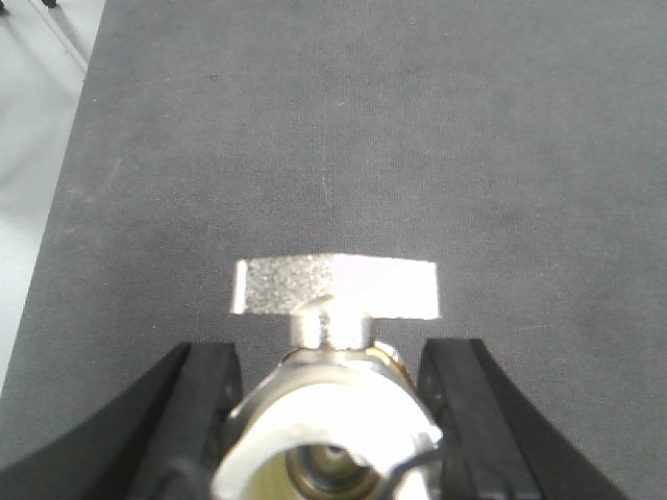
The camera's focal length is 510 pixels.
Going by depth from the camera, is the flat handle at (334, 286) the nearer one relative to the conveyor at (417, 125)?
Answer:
yes
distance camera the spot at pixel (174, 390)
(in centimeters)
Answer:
9.4cm
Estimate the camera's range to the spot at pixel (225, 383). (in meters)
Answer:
0.097m
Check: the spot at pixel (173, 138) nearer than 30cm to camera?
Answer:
no
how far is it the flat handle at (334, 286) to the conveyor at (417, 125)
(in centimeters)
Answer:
38.3cm
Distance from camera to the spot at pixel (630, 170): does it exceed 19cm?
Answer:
yes
